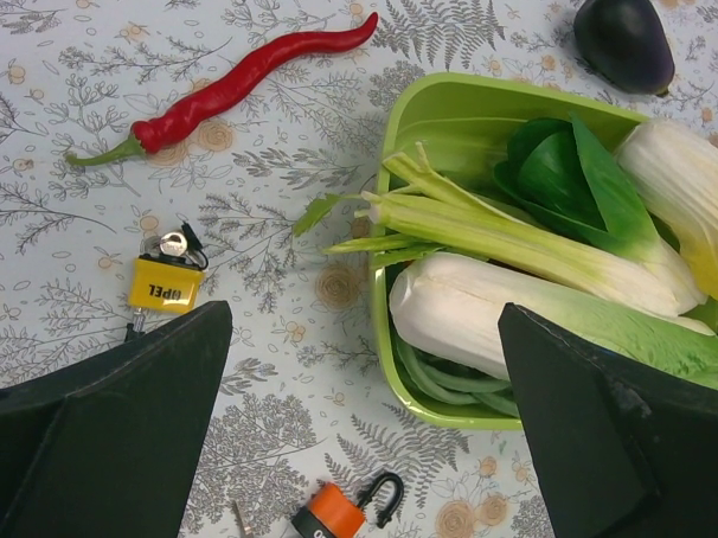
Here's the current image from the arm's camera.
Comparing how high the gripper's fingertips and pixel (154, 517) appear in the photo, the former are higher.
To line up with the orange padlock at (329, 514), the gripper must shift left.
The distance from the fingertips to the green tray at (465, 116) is 32.2 cm.
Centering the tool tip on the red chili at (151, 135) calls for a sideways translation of 16.1 cm to the left.
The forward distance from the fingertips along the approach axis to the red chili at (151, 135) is 20.3 cm.
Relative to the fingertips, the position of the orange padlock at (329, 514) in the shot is lower.
